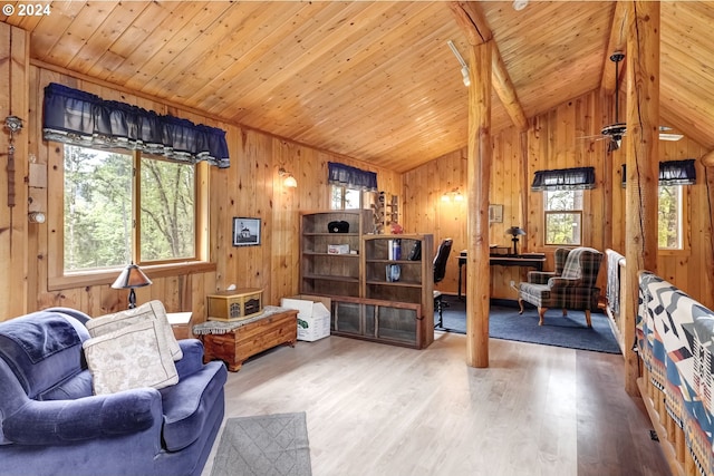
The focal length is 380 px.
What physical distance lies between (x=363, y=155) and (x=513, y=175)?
112 inches

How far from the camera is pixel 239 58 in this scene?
3.24 m

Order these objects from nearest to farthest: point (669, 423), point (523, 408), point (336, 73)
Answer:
point (669, 423), point (523, 408), point (336, 73)

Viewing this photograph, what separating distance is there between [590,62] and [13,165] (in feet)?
21.3

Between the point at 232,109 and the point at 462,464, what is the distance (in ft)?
12.2

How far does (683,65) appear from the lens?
4.14 meters

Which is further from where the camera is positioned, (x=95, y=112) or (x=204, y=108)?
(x=204, y=108)

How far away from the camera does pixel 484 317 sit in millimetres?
3627

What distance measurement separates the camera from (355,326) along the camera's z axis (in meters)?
4.61

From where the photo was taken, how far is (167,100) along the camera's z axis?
350cm

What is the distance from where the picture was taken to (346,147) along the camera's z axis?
19.1ft

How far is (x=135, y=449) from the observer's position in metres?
1.65

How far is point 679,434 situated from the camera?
1667mm

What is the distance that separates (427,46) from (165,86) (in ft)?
8.39

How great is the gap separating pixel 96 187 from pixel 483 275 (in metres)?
3.48

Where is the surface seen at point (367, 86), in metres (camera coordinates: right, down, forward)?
(0.12, -1.74, 4.33)

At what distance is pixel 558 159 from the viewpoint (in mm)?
6570

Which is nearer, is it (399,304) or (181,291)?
(181,291)

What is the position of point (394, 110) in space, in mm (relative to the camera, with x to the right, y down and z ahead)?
(507, -1726, 5117)

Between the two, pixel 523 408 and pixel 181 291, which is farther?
pixel 181 291

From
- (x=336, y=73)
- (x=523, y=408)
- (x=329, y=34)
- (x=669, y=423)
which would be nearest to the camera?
(x=669, y=423)

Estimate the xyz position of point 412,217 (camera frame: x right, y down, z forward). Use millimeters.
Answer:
(1163, -423, 7941)

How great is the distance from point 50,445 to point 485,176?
355 cm
